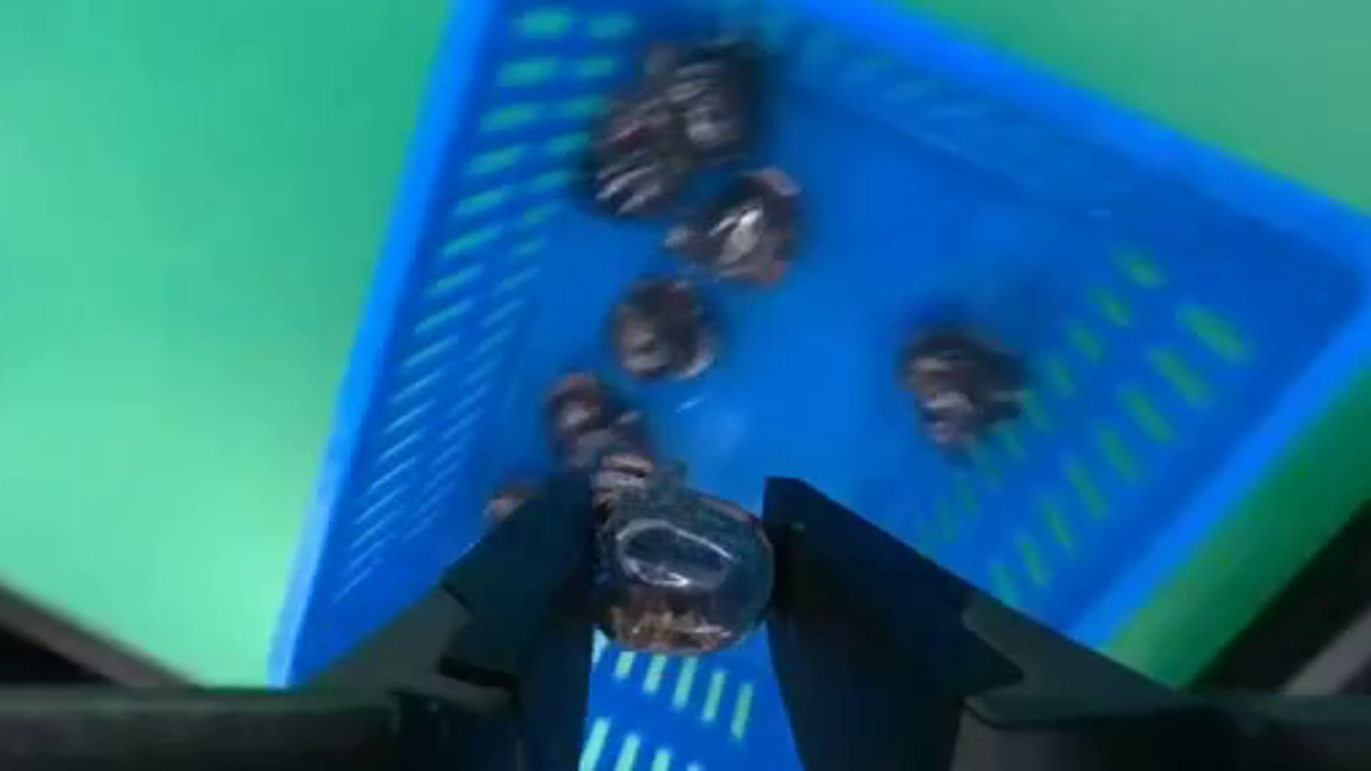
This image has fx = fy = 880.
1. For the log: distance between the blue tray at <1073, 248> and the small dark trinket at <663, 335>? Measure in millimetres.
~77 millimetres
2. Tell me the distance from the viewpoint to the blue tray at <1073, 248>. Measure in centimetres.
15.5 centimetres or so.
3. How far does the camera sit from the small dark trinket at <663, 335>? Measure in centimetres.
Its depth is about 18.2 centimetres.
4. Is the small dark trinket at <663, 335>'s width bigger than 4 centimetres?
No
